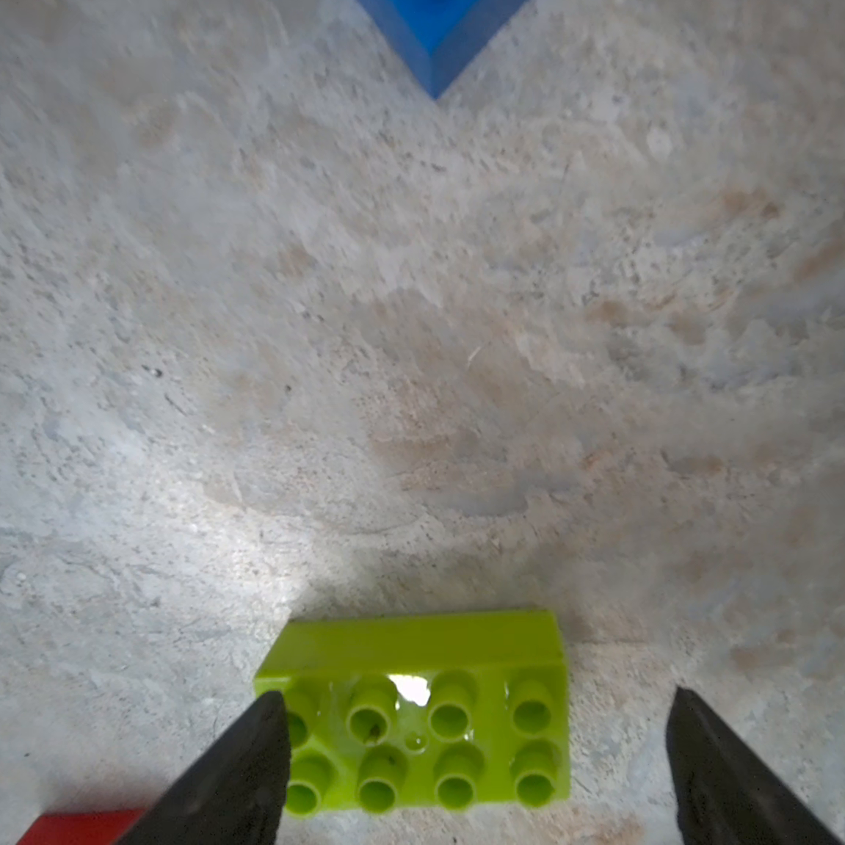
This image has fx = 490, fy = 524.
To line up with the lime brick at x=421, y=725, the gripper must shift left.
